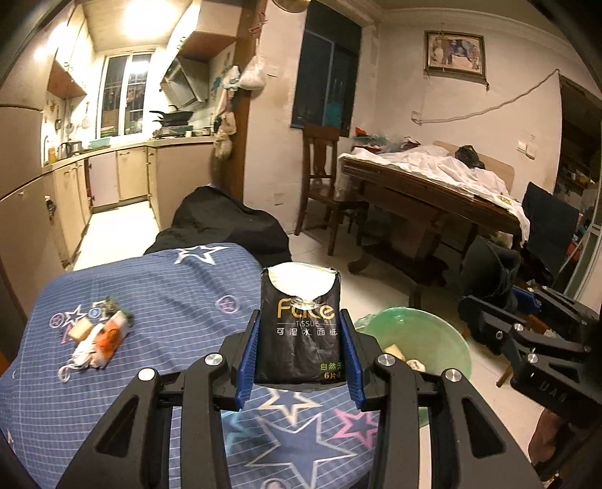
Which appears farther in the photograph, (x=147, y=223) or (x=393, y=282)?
(x=147, y=223)

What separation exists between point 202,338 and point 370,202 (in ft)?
3.418

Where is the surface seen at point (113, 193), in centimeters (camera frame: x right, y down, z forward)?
(-242.2, -82.7, 217.0)

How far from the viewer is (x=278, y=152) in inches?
61.74

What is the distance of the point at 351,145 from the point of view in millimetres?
2033

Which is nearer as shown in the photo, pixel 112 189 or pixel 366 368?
pixel 366 368

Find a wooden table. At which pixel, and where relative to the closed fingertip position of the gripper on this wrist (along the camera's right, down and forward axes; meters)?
(432, 192), offset (0.475, -0.271, 0.587)

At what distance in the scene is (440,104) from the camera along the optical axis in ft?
4.658

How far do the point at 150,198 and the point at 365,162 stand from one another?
2392 mm

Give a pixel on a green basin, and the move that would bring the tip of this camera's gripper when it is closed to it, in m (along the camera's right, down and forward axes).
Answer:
[425, 338], offset (0.284, 0.152, 0.321)

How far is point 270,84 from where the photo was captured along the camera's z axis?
1.241 m

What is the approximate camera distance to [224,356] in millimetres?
74

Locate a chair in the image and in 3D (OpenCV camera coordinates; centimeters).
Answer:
(323,180), at (18.3, -63.9, 185.6)

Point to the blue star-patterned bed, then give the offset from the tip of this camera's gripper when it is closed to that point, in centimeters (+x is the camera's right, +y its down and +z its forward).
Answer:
(169,285), offset (-25.7, 2.1, 26.6)

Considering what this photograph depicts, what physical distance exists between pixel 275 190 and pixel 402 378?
5.729 ft

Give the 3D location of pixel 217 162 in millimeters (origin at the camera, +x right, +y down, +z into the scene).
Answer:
(-615, -697, 1520)

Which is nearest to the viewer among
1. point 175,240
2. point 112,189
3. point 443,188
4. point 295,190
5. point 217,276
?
point 217,276

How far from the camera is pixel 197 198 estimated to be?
1.393m

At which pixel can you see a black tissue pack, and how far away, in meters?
(301,323), 0.096 meters

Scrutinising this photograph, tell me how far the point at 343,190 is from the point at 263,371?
128.5 cm

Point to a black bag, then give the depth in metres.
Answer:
(225,222), 1.246 metres

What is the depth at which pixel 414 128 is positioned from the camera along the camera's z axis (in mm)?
1713

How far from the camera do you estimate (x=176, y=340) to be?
294 mm
